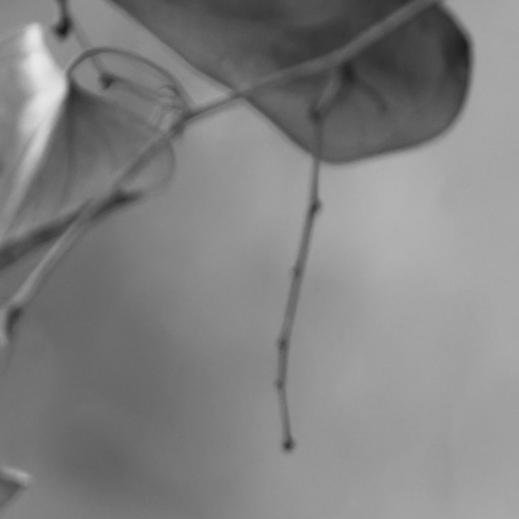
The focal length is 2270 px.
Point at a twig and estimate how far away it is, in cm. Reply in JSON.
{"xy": [292, 307], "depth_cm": 27.1}
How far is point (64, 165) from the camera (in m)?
0.252
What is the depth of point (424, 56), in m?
0.261
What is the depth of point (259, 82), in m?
0.261
